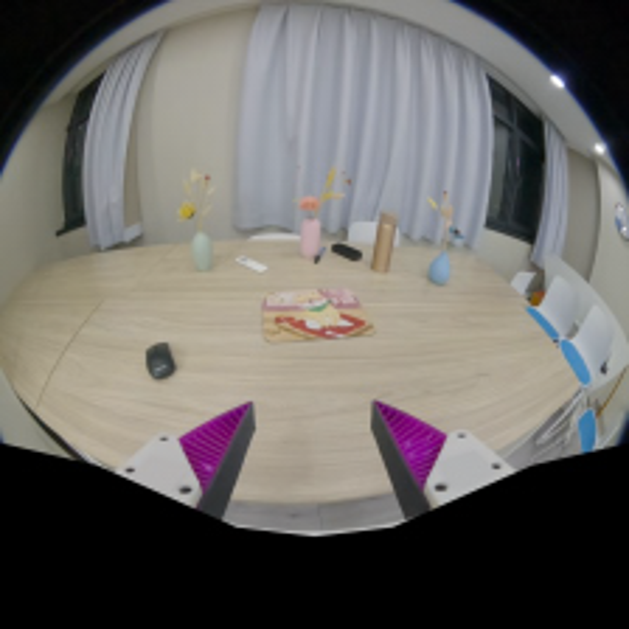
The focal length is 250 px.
which of point (245, 231) and point (299, 327) does the camera see from farther away
Answer in JSON. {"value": "point (245, 231)"}
What depth does the camera see point (453, 203) at, in centimeters? Answer in JSON. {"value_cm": 137.8}
Which one is deeper in the image, point (197, 285) or point (377, 265)? Answer in JSON. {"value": "point (377, 265)"}
Point (475, 394) vs point (456, 366): is the first one farther from the camera? Answer in JSON. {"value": false}
